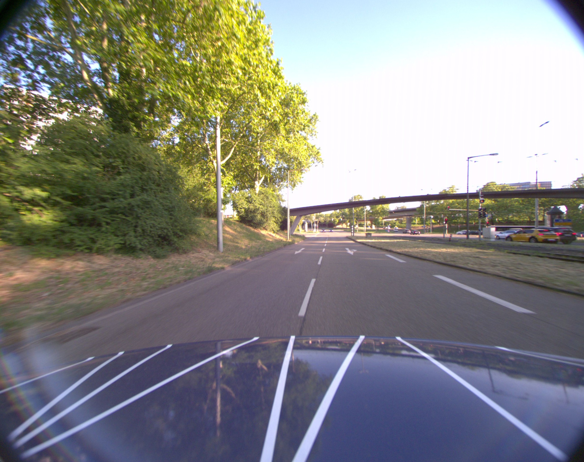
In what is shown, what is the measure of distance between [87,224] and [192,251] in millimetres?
4730

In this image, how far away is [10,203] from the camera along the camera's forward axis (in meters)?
6.12

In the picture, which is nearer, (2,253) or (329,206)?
(2,253)

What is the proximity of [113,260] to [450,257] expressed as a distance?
45.9 ft

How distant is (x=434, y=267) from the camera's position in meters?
8.42

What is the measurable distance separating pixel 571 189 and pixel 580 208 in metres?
58.0

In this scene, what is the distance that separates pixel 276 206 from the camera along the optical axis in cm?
2895

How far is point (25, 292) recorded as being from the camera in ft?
16.1

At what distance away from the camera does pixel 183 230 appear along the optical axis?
1008cm

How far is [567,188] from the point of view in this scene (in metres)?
24.3

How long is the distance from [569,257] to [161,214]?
18.3 m

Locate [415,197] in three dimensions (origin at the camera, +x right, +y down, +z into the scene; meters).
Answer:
(19.13, -5.67, 32.15)

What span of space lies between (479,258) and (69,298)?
14.4 meters

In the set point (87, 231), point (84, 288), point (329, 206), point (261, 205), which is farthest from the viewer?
point (329, 206)

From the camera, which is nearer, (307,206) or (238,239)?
(238,239)

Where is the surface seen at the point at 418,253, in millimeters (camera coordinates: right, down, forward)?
(6954, 1146, 11387)

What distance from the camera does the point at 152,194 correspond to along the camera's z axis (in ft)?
31.6

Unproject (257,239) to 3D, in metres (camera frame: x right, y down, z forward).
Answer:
(-3.76, 0.63, 21.48)

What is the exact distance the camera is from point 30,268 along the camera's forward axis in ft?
18.4

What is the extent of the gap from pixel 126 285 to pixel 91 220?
10.7 ft

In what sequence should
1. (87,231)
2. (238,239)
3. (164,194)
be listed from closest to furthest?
(87,231) → (164,194) → (238,239)

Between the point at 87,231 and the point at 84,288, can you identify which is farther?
the point at 87,231

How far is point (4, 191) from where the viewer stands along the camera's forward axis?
6.26 m
